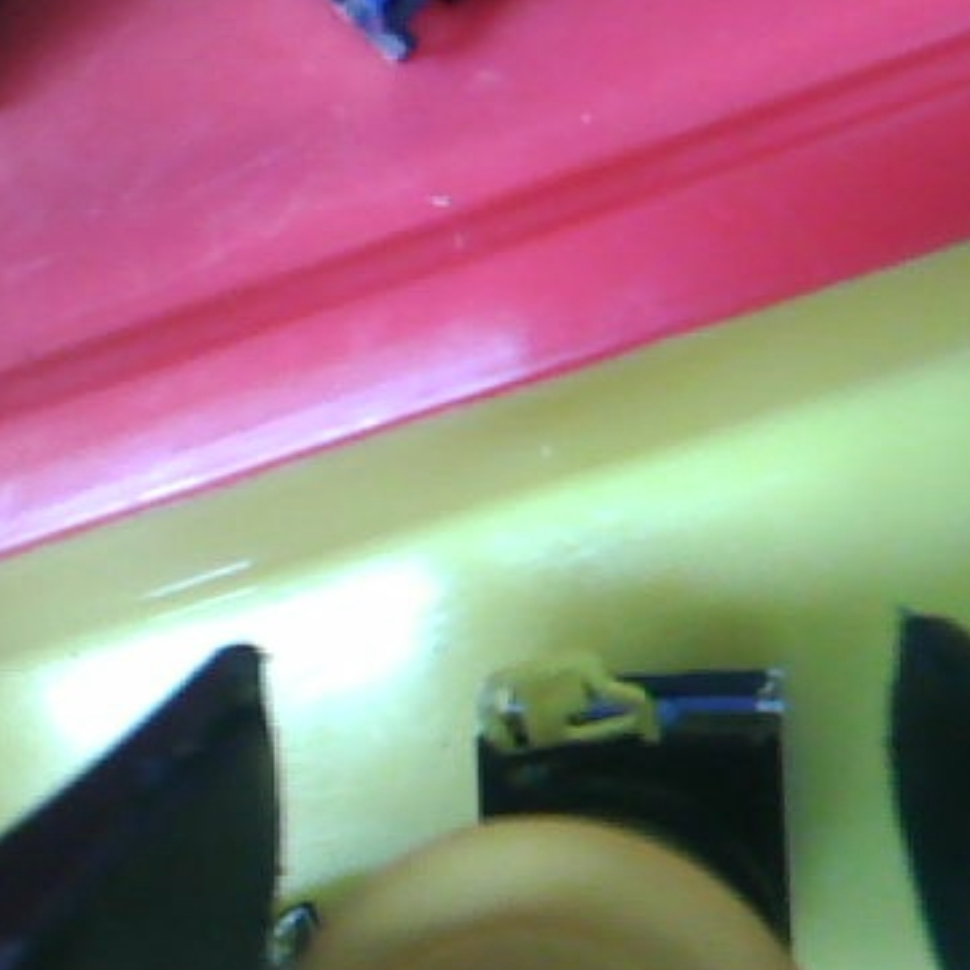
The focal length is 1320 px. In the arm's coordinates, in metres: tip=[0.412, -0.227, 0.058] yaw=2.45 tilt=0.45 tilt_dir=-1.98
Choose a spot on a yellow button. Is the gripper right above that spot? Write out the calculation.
Yellow button: pixel (557, 941)
Where the gripper would land: (605, 735)
Gap right in the picture ≈ 0.001 m
Gap up in the picture ≈ -0.006 m
Picture right, in the arm's axes = (cos(yaw), sin(yaw)) = (cos(2.45), sin(2.45)) = (-0.770, 0.638)
Picture up, in the arm's axes = (-sin(yaw), cos(yaw)) = (-0.638, -0.770)
Move = gap right × picture right + gap up × picture up = 0.001 × (-0.770, 0.638) + (-0.006) × (-0.638, -0.770) = (0.003, 0.005) m
New position = tip + move = (0.412, -0.227) + (0.003, 0.005) = (0.415, -0.222) m
Length of the move = √(0.003² + 0.005²) = 0.006 m
Lined up (within 0.02 m)? 0.006 < 0.02, so yes
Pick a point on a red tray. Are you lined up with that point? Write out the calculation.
Red tray: pixel (232, 175)
Where the gripper would land: (605, 735)
Gap right in the picture ≈ -0.050 m
Gap up in the picture ≈ 0.060 m
Picture right, in the arm's axes = (cos(yaw), sin(yaw)) = (cos(2.45), sin(2.45)) = (-0.770, 0.638)
Picture up, in the arm's axes = (-sin(yaw), cos(yaw)) = (-0.638, -0.770)
Move = gap right × picture right + gap up × picture up = -0.050 × (-0.770, 0.638) + 0.060 × (-0.638, -0.770) = (0.000, -0.078) m
New position = tip + move = (0.412, -0.227) + (0.000, -0.078) = (0.412, -0.305) m
Length of the move = √(0.000² + (-0.078)²) = 0.078 m
Lined up (within 0.02 m)? 0.078 ≥ 0.02, so no
